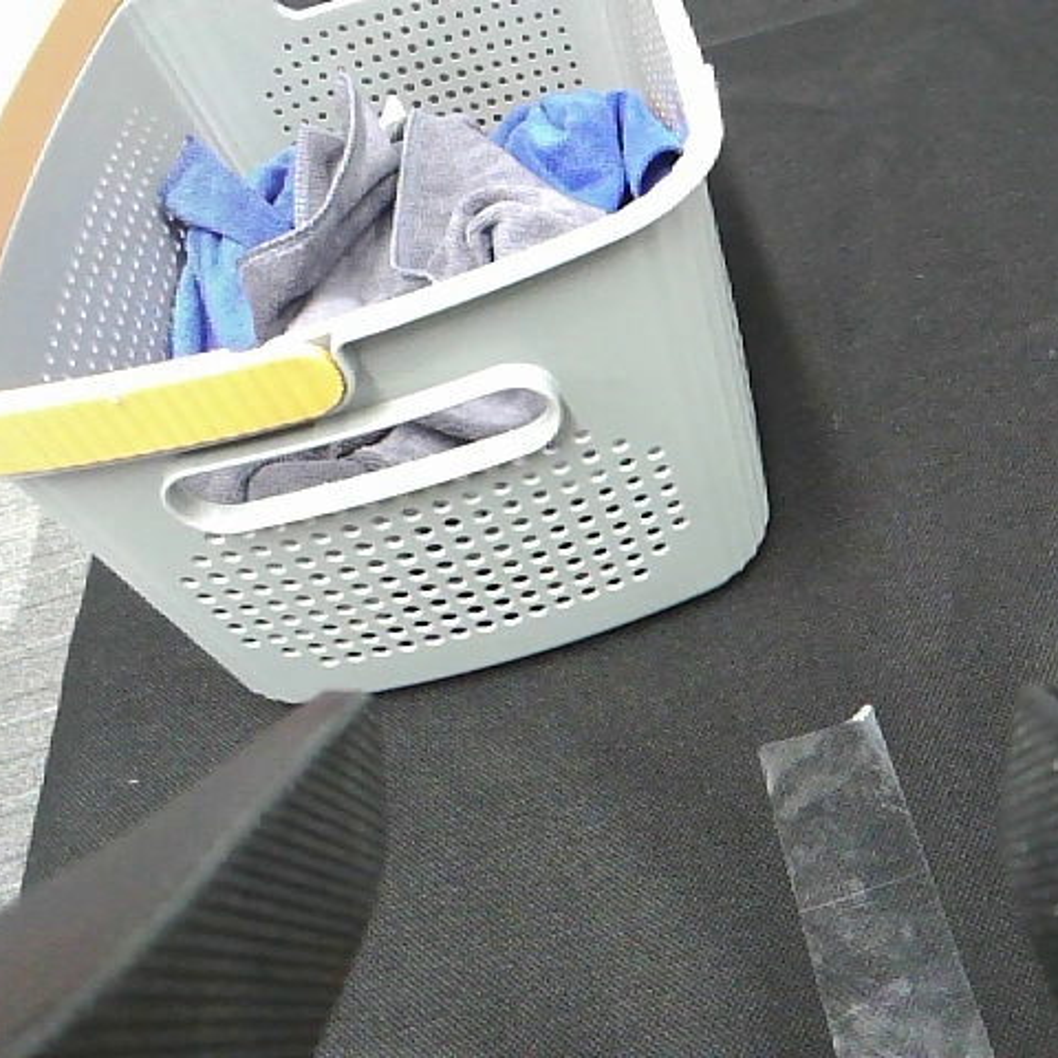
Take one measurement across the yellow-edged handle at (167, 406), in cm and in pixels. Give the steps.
True span ≈ 2.5 cm
Edge pixels: (159, 362), (175, 451)
Apparent span = sqrt((175 - 159)^2 + (451 - 362)^2) = 90 px
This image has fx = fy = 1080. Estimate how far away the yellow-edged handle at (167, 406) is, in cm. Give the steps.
Distance = focal length * true span / apparent span = 1080 * 2.5 / 90 = 30.0 cm
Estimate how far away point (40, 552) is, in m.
0.535
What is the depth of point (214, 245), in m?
0.514
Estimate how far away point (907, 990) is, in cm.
33.5
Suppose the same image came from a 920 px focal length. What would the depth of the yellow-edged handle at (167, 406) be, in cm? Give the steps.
Distance = focal length * true span / apparent span = 920 * 2.5 / 90 = 25.6 cm
